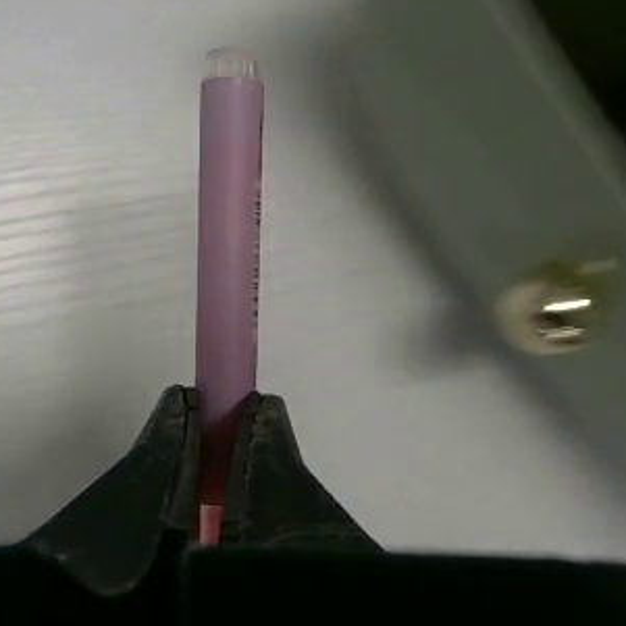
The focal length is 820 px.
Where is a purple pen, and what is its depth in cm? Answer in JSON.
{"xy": [229, 90], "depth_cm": 13.9}
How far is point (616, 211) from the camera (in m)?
0.176
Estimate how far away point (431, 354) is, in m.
0.262
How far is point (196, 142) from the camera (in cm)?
23.5
